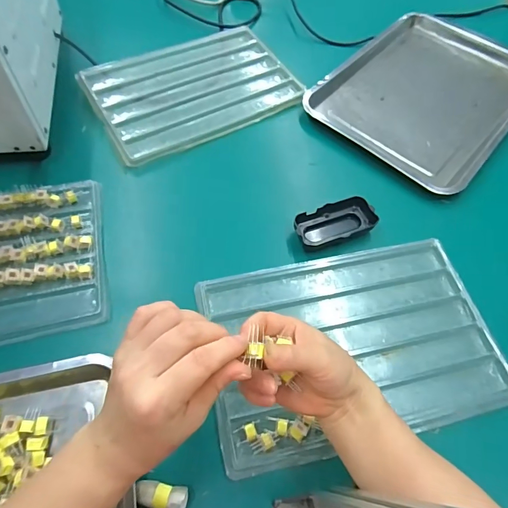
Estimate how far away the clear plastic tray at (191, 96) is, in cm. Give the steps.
Edges: (101, 121), (280, 61)
Actual span: about 31.8 cm
Apparent span = sqrt((280 - 101)^2 + (121 - 61)^2) = 189 px
Focal length: about 370 px
Depth = focal length * actual span / apparent span = 370 * 31.8 / 189 = 62.3 cm
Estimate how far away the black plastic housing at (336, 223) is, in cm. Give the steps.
Edges: (297, 235), (373, 209)
Actual span: about 10.9 cm
Apparent span = sqrt((373 - 297)^2 + (235 - 209)^2) = 80 px
Depth = focal length * actual span / apparent span = 370 * 10.9 / 80 = 50.4 cm
